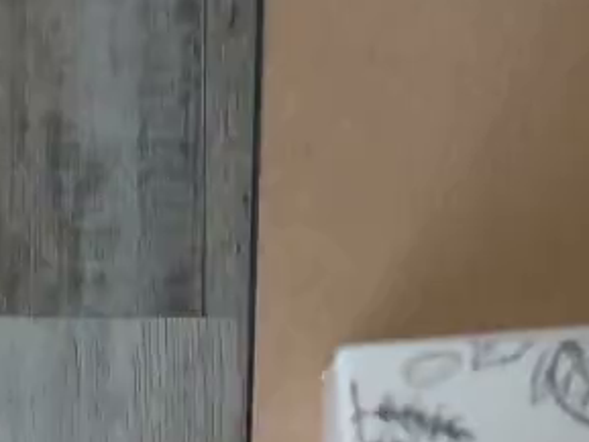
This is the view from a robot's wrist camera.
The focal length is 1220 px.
- the spot at pixel x=268, y=196 / the wooden board near x=522, y=113 distance: 2.6 inches
- the wooden board near x=522, y=113 depth: 12.0 inches
- range to the spot at pixel x=502, y=72: 12.0 inches
- proximity winner the spot at pixel x=268, y=196 vs the spot at pixel x=180, y=438: the spot at pixel x=268, y=196
- the spot at pixel x=184, y=221 range from camera: 14.8 inches
- the spot at pixel x=239, y=377 to the spot at pixel x=180, y=438 straight line: 1.0 inches
- the spot at pixel x=241, y=310 z-depth: 14.6 inches
- the spot at pixel x=239, y=377 camera range: 14.5 inches
